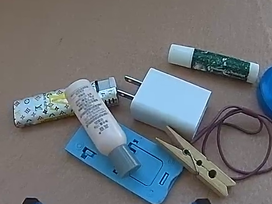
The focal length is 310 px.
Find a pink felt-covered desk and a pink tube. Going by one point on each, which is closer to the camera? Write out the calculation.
Pink felt-covered desk: at (114, 18), depth ≈ 27.0 cm
Pink tube: at (98, 122), depth ≈ 19.8 cm
Compare the depths: 19.8 < 27.0
Closer: pink tube
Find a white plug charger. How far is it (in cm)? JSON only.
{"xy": [171, 98], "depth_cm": 20.4}
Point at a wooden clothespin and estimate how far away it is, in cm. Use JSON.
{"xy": [196, 162], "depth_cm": 19.6}
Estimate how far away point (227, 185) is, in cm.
18.5
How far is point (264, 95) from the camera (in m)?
0.206
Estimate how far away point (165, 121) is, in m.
0.201
